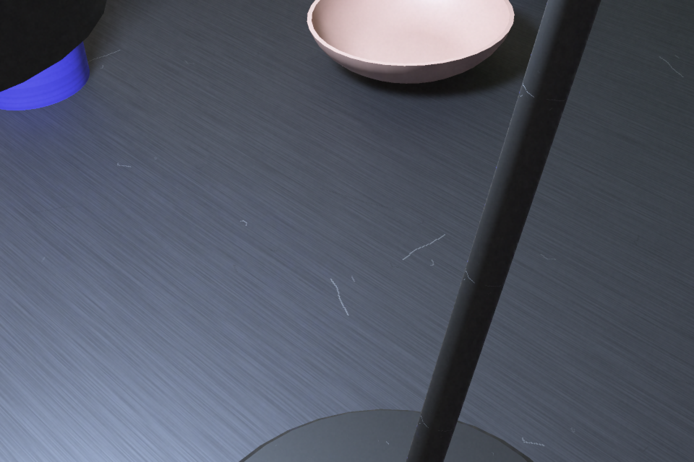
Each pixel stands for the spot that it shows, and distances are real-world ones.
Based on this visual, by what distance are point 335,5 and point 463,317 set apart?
45.5 cm

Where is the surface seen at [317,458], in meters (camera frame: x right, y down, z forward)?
(-0.012, 0.092, 0.415)

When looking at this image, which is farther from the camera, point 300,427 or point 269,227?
point 269,227

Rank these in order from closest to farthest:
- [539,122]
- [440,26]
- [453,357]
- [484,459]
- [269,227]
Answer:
[539,122]
[453,357]
[484,459]
[269,227]
[440,26]

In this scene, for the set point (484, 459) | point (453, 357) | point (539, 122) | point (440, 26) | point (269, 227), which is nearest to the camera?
point (539, 122)

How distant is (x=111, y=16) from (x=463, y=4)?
26.0cm

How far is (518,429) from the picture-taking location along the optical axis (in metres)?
0.445

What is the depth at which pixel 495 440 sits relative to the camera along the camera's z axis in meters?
0.418

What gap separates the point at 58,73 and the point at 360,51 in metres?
0.200

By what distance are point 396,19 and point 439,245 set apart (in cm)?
24.3

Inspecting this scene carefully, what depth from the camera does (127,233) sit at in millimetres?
563

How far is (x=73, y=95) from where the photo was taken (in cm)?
67.9

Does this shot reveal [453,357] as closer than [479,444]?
Yes

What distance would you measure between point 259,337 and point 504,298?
0.123 meters

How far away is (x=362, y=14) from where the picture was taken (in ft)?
2.376

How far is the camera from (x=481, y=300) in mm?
293

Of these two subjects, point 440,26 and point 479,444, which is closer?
point 479,444

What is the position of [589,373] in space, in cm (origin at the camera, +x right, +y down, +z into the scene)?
(11.1, 6.5, 46.8)

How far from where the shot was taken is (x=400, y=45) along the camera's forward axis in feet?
2.310

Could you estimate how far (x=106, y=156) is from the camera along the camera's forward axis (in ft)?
2.040

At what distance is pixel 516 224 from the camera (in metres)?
0.277

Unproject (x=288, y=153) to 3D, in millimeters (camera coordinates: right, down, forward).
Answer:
(-35, -47, 616)

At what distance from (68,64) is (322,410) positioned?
329mm
